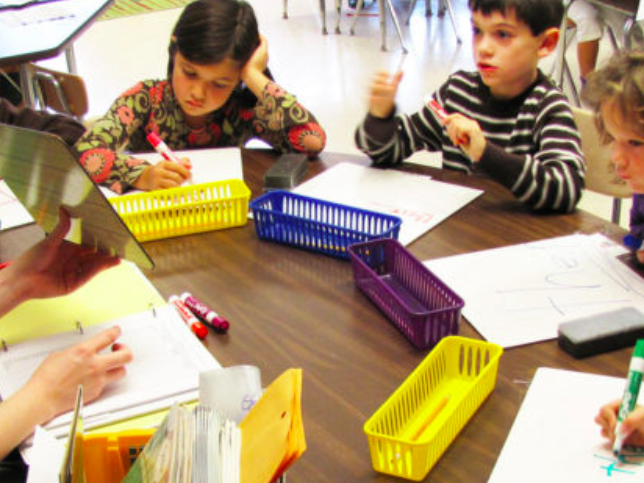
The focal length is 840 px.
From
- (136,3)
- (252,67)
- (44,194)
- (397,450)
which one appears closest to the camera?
(397,450)

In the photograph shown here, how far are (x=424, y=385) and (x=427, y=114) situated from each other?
3.19ft

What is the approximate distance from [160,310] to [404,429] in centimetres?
43

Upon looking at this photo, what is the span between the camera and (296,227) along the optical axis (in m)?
1.44

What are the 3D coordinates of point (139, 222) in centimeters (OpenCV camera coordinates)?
(-33, -3, 150)

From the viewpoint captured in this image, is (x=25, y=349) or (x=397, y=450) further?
(x=25, y=349)

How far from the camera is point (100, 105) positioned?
4.49 meters

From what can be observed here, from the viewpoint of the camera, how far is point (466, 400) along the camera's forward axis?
0.97 meters

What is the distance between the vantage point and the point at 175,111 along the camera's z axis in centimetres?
205

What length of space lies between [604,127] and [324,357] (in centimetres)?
72

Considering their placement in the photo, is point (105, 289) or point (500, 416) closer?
point (500, 416)

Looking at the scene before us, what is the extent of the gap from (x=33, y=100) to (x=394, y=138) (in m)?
1.67

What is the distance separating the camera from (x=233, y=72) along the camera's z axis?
6.56 feet

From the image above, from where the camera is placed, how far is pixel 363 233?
54.2 inches

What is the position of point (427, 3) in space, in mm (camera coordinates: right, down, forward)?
(779, -1753, 6202)

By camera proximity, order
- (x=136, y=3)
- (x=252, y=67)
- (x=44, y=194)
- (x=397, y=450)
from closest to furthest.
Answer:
1. (x=397, y=450)
2. (x=44, y=194)
3. (x=252, y=67)
4. (x=136, y=3)

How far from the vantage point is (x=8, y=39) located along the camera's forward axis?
9.04 ft

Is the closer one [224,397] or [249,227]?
[224,397]

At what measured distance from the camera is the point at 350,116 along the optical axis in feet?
13.9

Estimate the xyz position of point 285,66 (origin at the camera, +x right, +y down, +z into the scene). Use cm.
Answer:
(-22, -105, 507)

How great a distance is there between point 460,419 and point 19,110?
5.14 feet

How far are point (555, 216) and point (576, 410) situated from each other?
609mm

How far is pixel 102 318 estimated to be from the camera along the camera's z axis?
1.24 m
